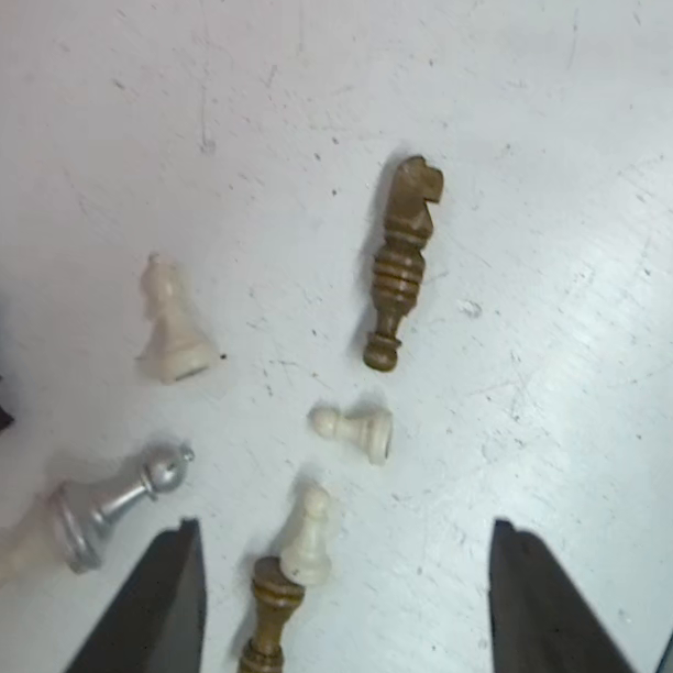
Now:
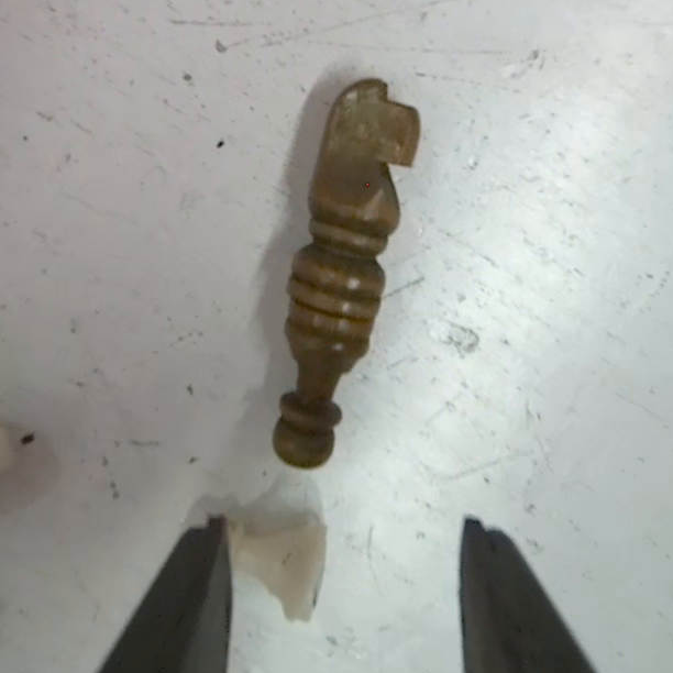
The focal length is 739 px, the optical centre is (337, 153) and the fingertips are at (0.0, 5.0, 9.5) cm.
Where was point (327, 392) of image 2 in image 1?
[393, 329]
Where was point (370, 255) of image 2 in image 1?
[417, 249]
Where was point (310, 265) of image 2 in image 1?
[385, 252]
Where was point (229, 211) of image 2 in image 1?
[338, 230]
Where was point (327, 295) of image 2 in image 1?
[394, 267]
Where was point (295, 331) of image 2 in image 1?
[376, 290]
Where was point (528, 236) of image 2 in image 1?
[508, 250]
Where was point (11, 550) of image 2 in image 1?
[210, 425]
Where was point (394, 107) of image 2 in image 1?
[429, 169]
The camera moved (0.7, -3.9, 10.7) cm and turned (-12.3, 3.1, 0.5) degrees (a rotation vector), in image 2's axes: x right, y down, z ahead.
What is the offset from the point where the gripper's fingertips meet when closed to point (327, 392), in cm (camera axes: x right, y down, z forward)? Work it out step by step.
In image 1: (393, 329)
Lens distortion: small
With the camera's turn undone = (393, 329) rotated by (12.3, -3.1, -0.5) degrees = (353, 167)
Shift in y = 167 − 392 = -225 px
Pixels from centre = 167 − 153 = 14 px
Depth = (focal length × move down − pixels from centre × move ahead) ÷ shift = (739 × (-3.9) − 14 × 10.7) ÷ (-225) = (-2882.1 − 149.8) ÷ (-225) = -3031.9 ÷ (-225) = 13.5 cm
Right of the camera ≈ -0.2 cm
Down from the camera ≈ 4.1 cm
Offset = (right, down, depth) − fingertips = (-0.2, 4.1, 13.5) − (0.0, 5.0, 9.5) = (-0.2, -0.9, 4.0) cm
Would the fingertips close on that exact spot? no
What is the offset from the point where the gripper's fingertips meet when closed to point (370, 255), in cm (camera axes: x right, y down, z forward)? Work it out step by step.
In image 1: (417, 249)
Lens distortion: small
With the camera's turn undone = (417, 249) rotated by (12.3, -3.1, -0.5) degrees = (376, 89)
Shift in y = 89 − 255 = -166 px
Pixels from centre = 89 − 153 = -64 px
Depth = (focal length × move down − pixels from centre × move ahead) ÷ shift = (739 × (-3.9) − (-64) × 10.7) ÷ (-166) = (-2882.1 − (-684.8)) ÷ (-166) = -2197.3 ÷ (-166) = 13.2 cm
Right of the camera = (x − centre x) × depth ÷ focal length = (370 − 337) × 13.2 ÷ 739 = 0.6 cm
Down from the camera = (y − centre y) × depth ÷ focal length = (255 − 153) × 13.2 ÷ 739 = 1.8 cm
Offset = (right, down, depth) − fingertips = (0.6, 1.8, 13.2) − (0.0, 5.0, 9.5) = (0.6, -3.2, 3.7) cm
Would the fingertips close on that exact spot? no
